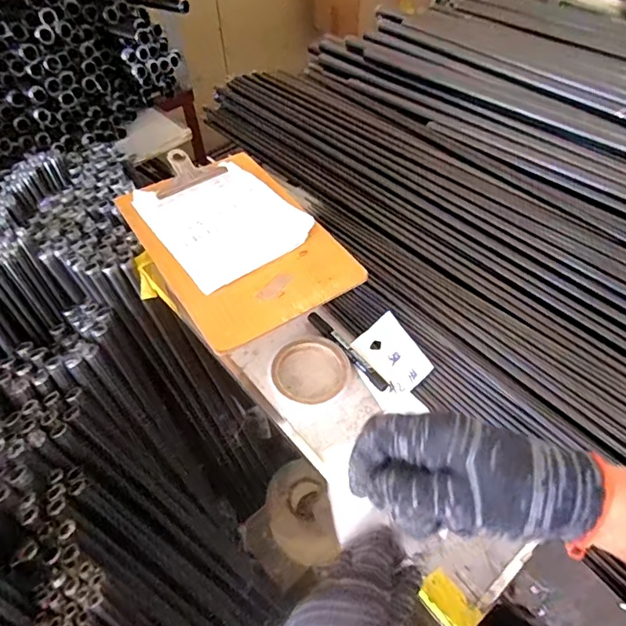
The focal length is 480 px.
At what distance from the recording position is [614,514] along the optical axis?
10.54 inches

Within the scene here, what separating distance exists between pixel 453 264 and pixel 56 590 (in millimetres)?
611

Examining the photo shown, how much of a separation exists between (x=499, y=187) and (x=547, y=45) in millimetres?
432

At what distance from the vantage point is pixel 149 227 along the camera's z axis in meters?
0.58

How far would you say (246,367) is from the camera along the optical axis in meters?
0.59

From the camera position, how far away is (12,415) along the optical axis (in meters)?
0.65

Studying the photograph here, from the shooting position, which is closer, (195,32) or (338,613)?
(338,613)

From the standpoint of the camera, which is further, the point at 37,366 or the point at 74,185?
the point at 74,185

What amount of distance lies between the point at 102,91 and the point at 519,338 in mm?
783

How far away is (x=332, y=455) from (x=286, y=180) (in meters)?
0.57

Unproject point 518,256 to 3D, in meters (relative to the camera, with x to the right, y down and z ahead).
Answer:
(0.283, -0.077, 0.662)

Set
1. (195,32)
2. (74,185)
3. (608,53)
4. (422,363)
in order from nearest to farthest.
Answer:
(422,363) → (74,185) → (608,53) → (195,32)

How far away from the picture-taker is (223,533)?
0.90 metres

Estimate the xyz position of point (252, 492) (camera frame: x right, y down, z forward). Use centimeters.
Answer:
(-12.8, 38.3, 102.4)

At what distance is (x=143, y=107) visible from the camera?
36.57 inches

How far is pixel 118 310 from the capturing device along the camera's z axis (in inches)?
27.91

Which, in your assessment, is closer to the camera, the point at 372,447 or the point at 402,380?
the point at 372,447

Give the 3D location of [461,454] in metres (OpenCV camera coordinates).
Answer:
(0.085, 0.081, 0.275)

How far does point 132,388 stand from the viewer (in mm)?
741

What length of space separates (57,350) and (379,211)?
52.3cm

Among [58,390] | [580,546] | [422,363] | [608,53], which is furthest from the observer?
[608,53]

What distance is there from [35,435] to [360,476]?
1.659 feet

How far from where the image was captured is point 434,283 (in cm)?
64.9
